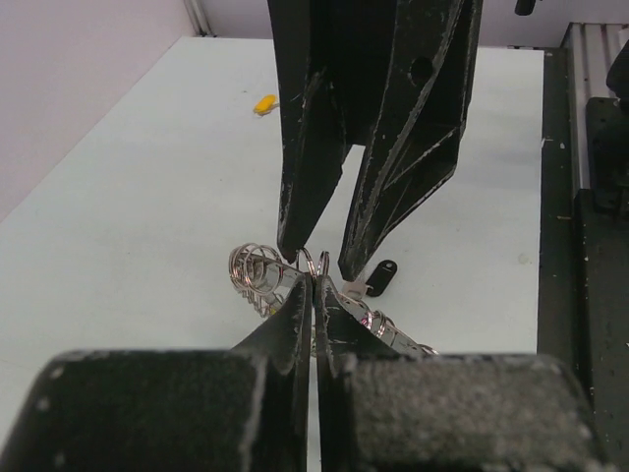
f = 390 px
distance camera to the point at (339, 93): 6.7 in
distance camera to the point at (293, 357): 2.9 in
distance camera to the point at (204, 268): 17.9 in
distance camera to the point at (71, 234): 20.4 in
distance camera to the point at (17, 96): 21.2 in
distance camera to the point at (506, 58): 24.5 in
